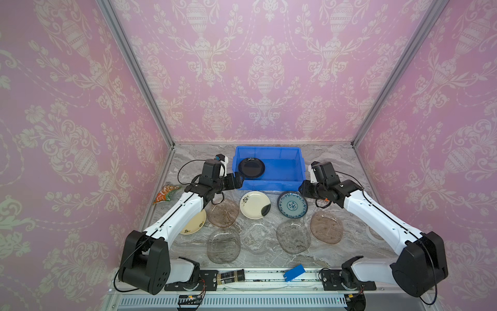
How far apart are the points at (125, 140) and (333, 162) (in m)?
1.085
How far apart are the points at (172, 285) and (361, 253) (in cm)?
78.4
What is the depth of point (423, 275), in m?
0.408
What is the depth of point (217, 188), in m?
0.708
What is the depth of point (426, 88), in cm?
76.7
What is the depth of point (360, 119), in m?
1.131
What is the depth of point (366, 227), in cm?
87.9
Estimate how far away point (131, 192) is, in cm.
87.9
